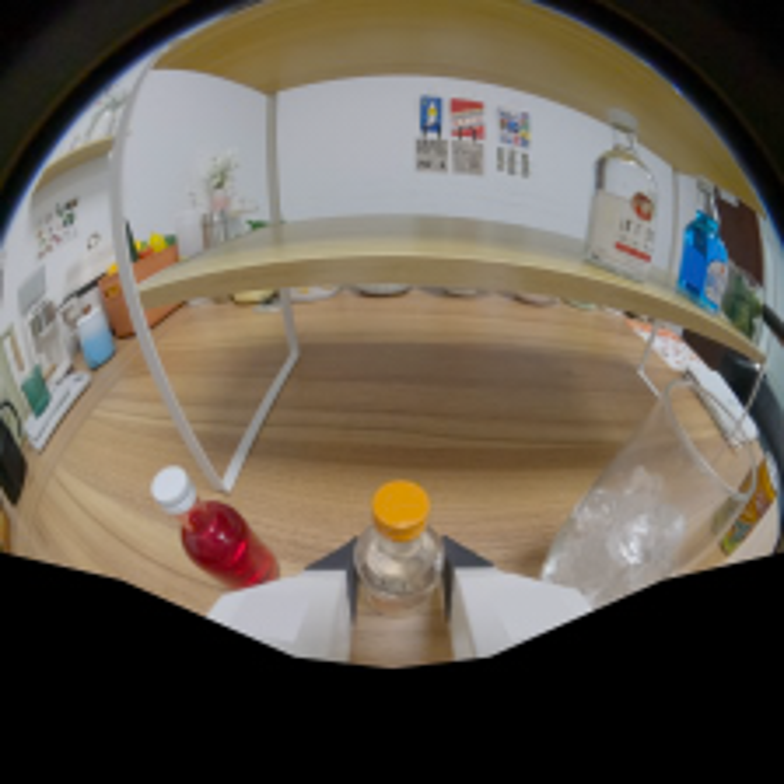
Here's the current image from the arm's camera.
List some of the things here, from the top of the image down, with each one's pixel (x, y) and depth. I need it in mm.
1. wooden shelf: [337, 250], 104 mm
2. red liquid bottle: [218, 540], 107 mm

